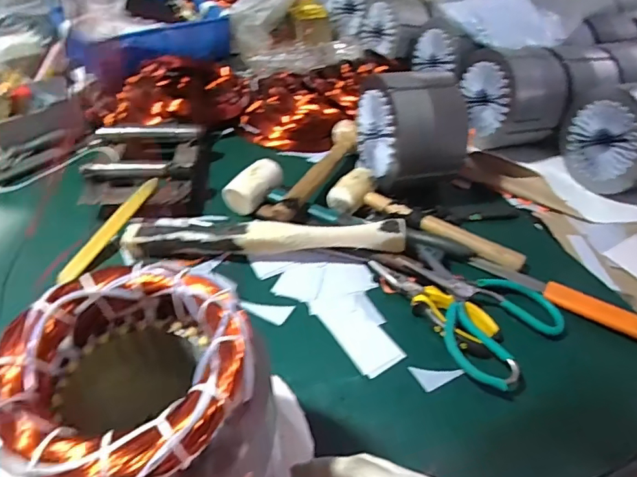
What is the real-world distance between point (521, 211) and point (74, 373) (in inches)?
23.58

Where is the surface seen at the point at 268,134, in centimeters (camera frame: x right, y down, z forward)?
(-8.5, -17.9, 83.8)

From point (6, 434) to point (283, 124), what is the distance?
26.06 inches

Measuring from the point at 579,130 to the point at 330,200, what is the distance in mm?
427

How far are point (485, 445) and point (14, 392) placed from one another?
0.390m

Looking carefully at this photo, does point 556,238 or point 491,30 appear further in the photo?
point 491,30

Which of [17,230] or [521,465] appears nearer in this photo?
[521,465]

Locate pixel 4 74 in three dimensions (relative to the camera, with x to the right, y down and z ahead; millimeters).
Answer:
(-453, -238, 725)

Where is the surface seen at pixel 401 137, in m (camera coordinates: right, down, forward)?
(0.103, -0.126, 0.597)

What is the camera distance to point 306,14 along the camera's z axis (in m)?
1.102

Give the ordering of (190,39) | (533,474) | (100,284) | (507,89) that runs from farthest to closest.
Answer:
(190,39) → (507,89) → (533,474) → (100,284)

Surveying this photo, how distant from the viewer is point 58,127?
731 mm

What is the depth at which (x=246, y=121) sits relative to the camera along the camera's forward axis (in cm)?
80.7

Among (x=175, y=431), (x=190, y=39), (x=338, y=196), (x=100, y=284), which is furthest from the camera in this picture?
(x=190, y=39)

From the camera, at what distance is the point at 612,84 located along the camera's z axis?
75.5cm

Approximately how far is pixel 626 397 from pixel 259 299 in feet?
1.297

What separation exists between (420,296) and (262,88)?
0.528m

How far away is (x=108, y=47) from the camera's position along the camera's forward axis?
2.915 ft

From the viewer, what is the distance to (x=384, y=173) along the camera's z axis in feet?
2.133

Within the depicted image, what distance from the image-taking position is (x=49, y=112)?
71.9 cm

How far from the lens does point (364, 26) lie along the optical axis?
1.025 metres

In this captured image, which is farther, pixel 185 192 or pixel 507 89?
pixel 507 89

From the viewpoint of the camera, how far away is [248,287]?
21.76 inches
